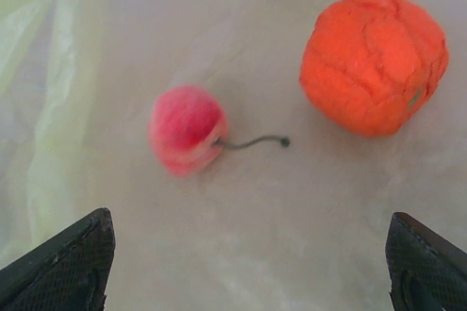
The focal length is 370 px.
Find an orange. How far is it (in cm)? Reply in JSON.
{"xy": [374, 60], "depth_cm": 14.1}
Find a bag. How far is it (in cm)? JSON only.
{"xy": [259, 4], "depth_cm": 24.3}
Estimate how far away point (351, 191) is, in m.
0.175
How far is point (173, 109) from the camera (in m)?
0.173
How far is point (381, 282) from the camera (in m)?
0.155
